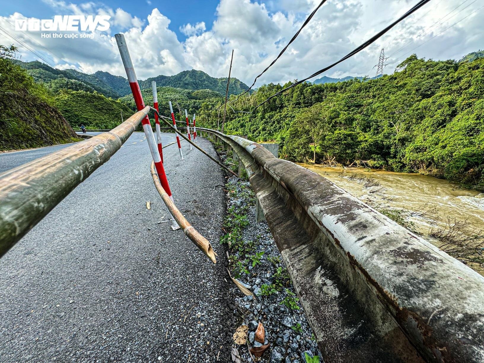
Estimate how far from the lens the dry brown leaf seen at (x=241, y=286) is. 38 inches.
am i right that the guardrail reflective marker seen at (x=146, y=119) is further from camera than point (x=107, y=293)
Answer yes or no. Yes.
How far is point (x=194, y=286) from where the picture was taken? 37 inches.
Please report the distance between the lens and point (x=280, y=308). 33 inches.
How far does the camera sit from point (x=85, y=281)? 38 inches.
